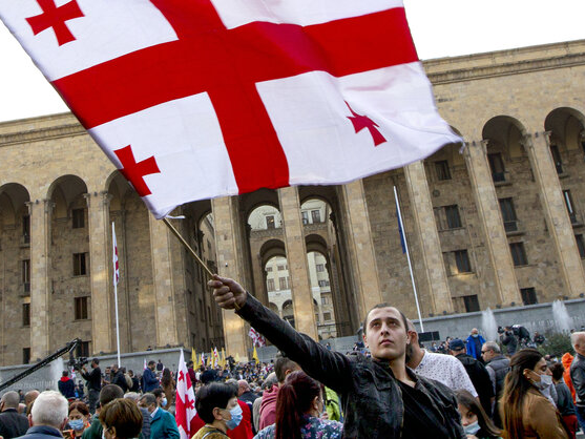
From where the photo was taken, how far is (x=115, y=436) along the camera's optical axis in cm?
403

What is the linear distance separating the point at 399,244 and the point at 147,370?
20.6 metres

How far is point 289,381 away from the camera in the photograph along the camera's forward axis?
3.52m

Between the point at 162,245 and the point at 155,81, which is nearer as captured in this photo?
the point at 155,81

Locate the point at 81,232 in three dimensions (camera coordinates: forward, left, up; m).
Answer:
(32.24, 12.42, -0.77)

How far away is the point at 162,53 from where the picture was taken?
3.77 meters

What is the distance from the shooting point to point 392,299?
30.8m

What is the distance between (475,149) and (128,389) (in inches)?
906

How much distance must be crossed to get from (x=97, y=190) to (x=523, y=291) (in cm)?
2366

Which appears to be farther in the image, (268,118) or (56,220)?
(56,220)

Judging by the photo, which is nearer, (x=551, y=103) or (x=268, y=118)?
(x=268, y=118)

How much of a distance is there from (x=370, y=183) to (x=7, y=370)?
70.6 ft

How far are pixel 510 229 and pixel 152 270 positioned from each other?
2017 centimetres

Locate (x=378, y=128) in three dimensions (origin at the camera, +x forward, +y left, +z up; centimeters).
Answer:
(375, -58, 61)

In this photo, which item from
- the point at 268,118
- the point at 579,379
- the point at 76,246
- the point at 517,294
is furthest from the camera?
the point at 76,246

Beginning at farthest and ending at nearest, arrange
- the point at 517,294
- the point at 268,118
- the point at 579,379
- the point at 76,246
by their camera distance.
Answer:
the point at 76,246, the point at 517,294, the point at 579,379, the point at 268,118

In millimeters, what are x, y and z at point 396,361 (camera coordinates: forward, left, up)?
(2625, -489, -671)

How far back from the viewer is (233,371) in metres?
20.5

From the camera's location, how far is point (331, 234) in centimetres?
4798

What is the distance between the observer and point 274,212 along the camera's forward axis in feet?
200

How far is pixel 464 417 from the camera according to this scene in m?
3.94

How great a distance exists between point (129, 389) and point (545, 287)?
2564 centimetres

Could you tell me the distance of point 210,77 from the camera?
381 centimetres
